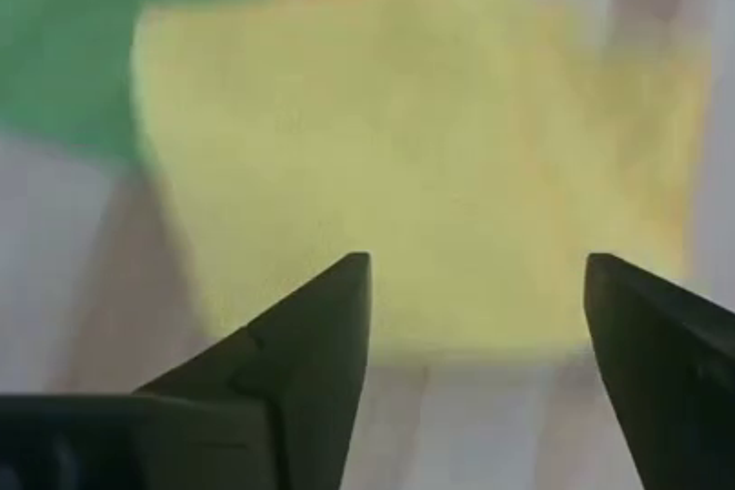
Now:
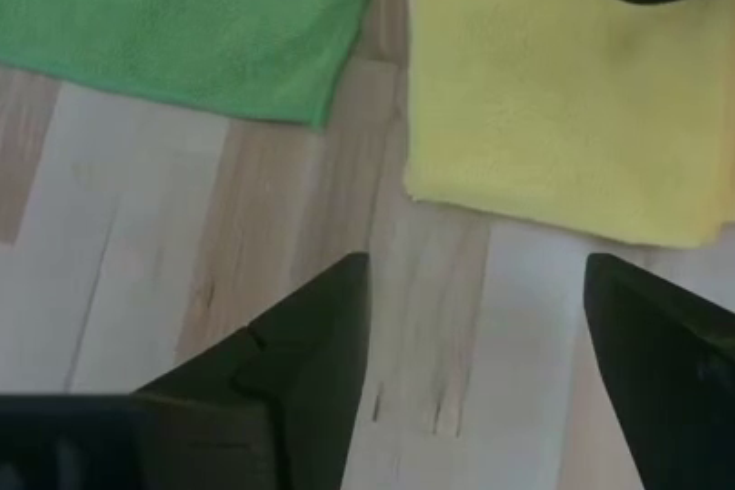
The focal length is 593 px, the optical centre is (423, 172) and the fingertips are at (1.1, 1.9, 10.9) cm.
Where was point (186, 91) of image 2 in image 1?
[62, 129]
